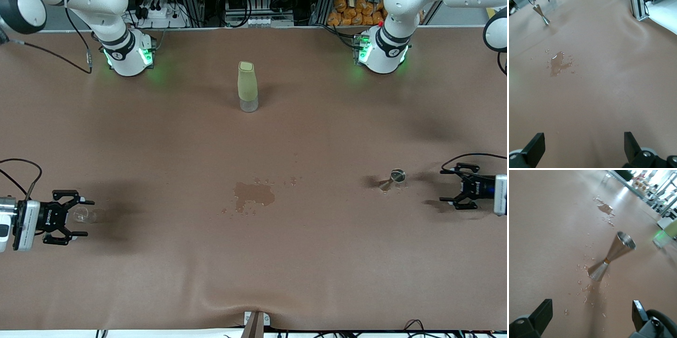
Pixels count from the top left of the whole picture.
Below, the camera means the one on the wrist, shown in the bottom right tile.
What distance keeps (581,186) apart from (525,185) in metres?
0.365

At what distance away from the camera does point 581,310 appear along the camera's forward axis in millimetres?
242

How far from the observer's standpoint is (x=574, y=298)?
0.824 ft

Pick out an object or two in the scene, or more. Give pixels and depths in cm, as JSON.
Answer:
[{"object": "jigger", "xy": [610, 256], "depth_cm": 27.3}]

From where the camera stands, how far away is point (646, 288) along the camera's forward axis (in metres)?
0.399

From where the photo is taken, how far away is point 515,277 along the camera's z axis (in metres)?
0.221

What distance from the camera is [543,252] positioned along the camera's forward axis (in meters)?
0.286

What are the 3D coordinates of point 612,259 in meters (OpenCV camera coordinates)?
(0.039, 0.012, 0.278)

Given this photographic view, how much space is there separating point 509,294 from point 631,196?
1.508m

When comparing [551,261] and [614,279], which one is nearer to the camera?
[551,261]

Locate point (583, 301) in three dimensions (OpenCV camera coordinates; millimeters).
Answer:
(-17, 89, 257)

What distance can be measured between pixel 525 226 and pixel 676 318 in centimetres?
47.4

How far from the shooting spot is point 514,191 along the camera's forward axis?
0.372 metres

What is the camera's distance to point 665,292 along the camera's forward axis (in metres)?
0.448

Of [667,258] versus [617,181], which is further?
[617,181]

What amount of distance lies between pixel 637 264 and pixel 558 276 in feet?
1.013

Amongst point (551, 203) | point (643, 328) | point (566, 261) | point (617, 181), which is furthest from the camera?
point (617, 181)

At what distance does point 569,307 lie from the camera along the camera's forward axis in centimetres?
23.4
